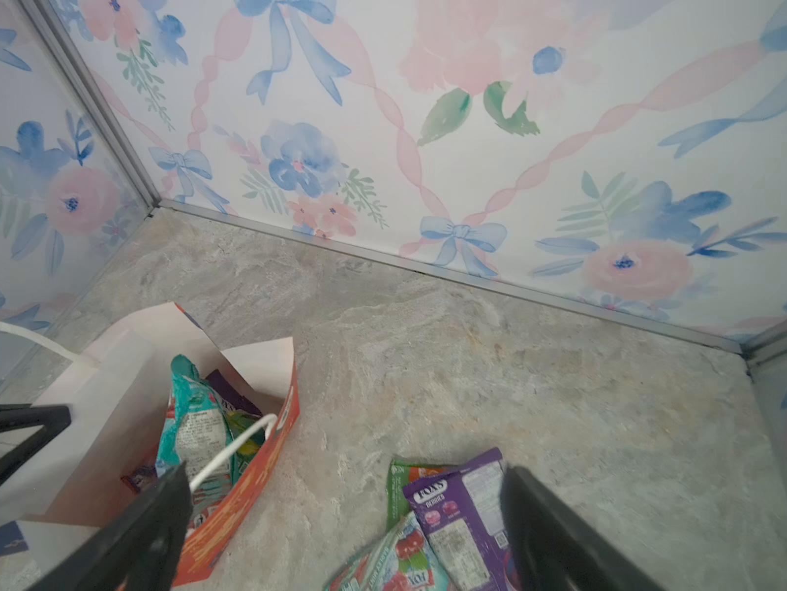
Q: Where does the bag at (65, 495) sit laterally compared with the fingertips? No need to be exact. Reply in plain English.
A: Around 22 cm to the left.
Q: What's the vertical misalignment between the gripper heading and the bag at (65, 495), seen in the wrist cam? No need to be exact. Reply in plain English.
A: Target offset 17 cm down.
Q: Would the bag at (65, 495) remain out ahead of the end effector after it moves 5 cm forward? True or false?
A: true
